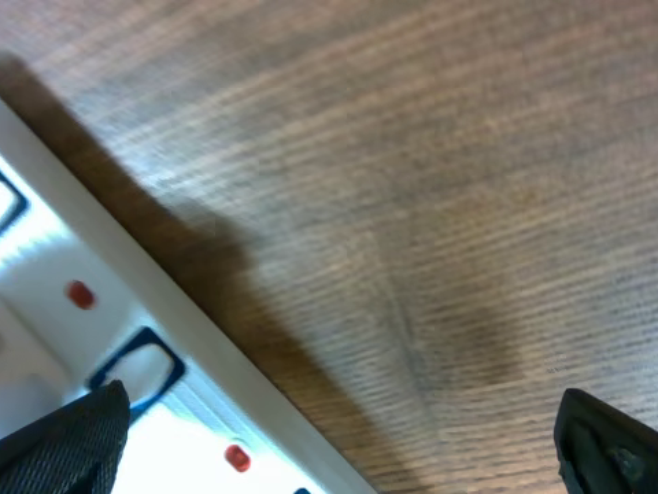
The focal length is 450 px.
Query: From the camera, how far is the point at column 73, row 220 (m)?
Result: About 0.109 m
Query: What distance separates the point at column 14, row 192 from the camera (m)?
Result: About 0.107 m
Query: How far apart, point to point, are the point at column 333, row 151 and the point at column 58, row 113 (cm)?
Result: About 7.7 cm
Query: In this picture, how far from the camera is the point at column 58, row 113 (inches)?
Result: About 4.8 in
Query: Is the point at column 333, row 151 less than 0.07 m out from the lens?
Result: No
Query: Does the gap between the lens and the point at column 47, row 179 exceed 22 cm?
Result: No
